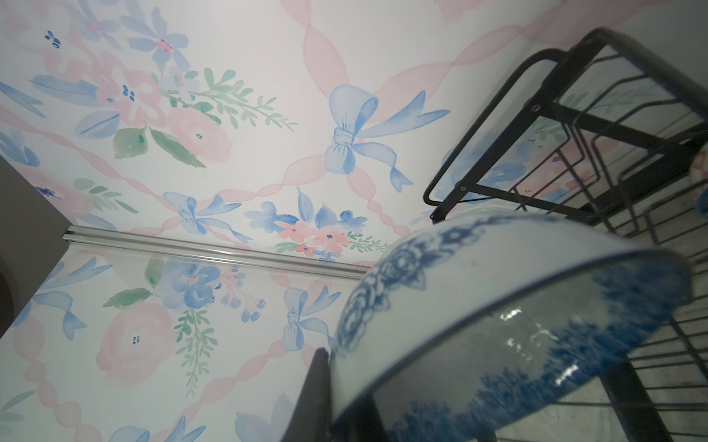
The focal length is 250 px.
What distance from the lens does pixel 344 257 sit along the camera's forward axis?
0.659 metres

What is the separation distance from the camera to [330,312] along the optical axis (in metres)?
0.650

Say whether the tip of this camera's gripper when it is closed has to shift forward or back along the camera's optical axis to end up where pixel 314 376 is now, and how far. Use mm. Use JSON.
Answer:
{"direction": "back", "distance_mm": 19}

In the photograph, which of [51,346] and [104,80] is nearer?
[104,80]

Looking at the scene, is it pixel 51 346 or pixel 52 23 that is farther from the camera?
pixel 51 346

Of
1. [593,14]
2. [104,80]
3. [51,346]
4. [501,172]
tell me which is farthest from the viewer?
[51,346]

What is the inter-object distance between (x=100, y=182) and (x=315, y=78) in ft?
1.528

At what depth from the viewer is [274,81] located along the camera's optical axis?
0.303 m

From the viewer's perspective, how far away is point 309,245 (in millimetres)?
621

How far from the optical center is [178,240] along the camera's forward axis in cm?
62.4

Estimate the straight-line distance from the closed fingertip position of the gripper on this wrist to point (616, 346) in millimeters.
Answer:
115

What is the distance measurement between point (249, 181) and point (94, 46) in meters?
0.238

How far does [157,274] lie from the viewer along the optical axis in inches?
23.72

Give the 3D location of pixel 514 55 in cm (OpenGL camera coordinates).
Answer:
(19.1, 16.5, -26.2)

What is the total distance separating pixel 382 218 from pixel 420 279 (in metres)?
0.461

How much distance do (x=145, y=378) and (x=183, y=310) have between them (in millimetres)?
132

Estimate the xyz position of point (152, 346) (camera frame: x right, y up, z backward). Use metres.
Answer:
(-0.385, -0.247, -0.524)

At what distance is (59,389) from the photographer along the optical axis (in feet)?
1.486

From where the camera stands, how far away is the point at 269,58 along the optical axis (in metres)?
0.282

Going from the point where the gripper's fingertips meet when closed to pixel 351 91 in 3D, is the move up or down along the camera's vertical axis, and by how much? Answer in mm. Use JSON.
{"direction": "up", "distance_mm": 201}

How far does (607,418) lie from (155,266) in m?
0.848

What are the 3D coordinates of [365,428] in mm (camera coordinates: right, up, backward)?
(7, -45, -57)

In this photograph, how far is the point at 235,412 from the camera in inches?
19.55

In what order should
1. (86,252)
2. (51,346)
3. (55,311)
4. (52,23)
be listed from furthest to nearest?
(86,252)
(55,311)
(51,346)
(52,23)

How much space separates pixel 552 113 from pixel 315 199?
0.352m

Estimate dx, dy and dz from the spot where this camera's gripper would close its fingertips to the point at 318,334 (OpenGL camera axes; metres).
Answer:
(-0.040, -0.213, -0.520)

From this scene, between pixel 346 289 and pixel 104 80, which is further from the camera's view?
pixel 346 289
